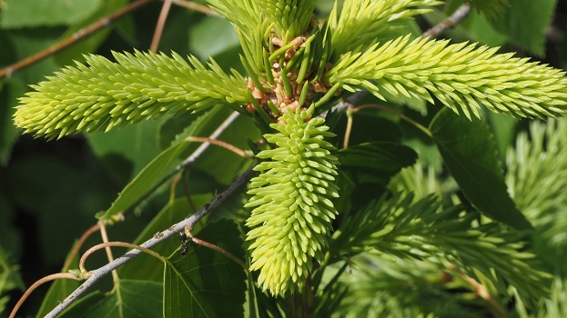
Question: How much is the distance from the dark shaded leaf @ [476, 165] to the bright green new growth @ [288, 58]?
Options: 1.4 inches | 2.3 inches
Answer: 2.3 inches

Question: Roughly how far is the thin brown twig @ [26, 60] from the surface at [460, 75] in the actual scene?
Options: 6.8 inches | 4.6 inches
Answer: 6.8 inches

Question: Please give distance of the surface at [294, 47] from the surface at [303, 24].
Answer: 0.2 inches

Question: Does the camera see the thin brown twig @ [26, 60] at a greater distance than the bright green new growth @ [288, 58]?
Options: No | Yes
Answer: Yes

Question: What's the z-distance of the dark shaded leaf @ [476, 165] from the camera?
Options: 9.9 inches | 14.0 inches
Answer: 9.9 inches

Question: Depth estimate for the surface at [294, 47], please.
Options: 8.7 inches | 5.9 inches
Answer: 8.7 inches

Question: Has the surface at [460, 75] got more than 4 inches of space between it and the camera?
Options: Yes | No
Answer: Yes

